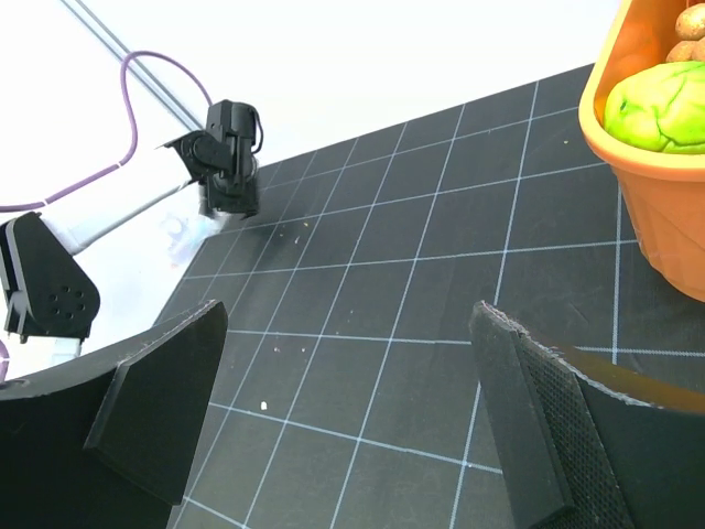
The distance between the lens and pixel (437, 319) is 44.9 centimeters.
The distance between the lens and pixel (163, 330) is 11.1 centimeters.
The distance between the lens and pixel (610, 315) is 35.4 centimeters.
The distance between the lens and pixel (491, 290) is 43.4 centimeters.
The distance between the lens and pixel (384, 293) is 51.3 centimeters.
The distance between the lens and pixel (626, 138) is 25.2 centimeters.
